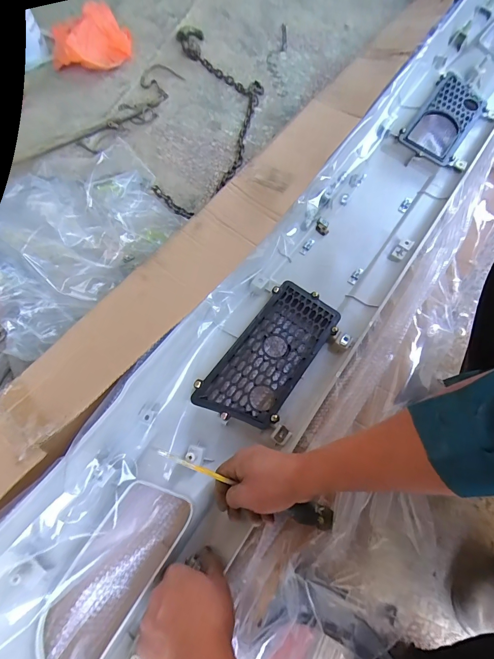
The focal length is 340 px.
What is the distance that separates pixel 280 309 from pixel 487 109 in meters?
0.71

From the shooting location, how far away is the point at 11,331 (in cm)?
61.5

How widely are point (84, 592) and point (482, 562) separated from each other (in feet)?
1.87

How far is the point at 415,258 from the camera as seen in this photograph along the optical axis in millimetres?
646

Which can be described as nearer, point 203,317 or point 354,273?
point 203,317

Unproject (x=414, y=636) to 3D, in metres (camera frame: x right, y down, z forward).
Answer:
(0.247, 0.454, 0.496)

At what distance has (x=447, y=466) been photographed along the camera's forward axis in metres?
0.30

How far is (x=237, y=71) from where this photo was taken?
95.2 centimetres

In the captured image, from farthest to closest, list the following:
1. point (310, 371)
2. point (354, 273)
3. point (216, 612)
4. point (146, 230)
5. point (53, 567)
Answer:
1. point (146, 230)
2. point (354, 273)
3. point (310, 371)
4. point (53, 567)
5. point (216, 612)

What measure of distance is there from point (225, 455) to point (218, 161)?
680mm

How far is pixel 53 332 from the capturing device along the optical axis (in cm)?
60.9

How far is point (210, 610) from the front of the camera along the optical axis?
1.176 feet

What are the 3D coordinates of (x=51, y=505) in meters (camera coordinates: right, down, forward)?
(-0.233, 0.209, 0.399)

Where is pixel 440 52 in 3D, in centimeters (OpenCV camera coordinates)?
(46.9, -67.1, 81.4)

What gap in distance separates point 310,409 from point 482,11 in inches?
44.29

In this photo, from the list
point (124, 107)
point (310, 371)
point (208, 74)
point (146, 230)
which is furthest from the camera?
point (208, 74)

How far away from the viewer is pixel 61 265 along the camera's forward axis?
0.65 meters

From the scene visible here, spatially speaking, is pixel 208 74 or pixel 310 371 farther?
pixel 208 74

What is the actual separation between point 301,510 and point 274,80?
3.486ft

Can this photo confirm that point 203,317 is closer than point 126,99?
Yes

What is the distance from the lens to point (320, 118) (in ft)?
2.30

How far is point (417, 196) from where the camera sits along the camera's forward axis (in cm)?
74.3

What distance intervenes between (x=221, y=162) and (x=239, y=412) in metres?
0.62
